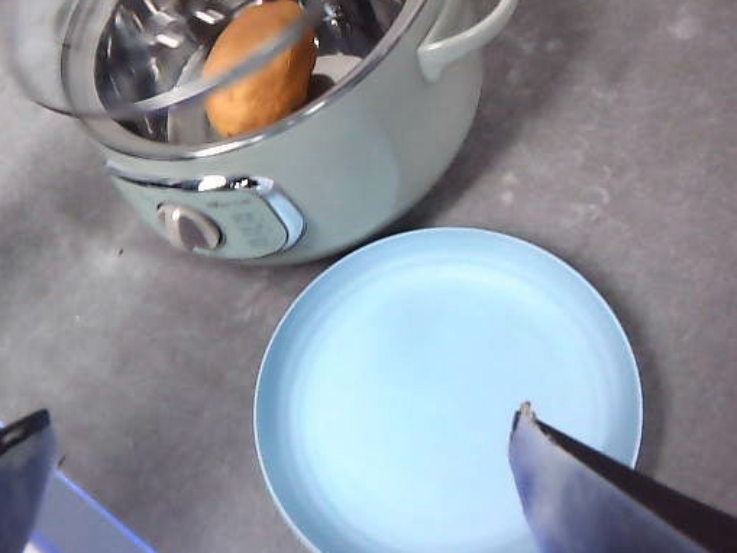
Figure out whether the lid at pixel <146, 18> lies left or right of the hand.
Left.
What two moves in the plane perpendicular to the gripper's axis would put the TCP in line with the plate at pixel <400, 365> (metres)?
Right 0.067 m, then down 0.099 m.
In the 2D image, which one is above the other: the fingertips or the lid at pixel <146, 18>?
The lid at pixel <146, 18>.
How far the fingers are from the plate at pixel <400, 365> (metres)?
0.254 m.
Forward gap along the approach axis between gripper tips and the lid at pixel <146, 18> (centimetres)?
37.0 cm.
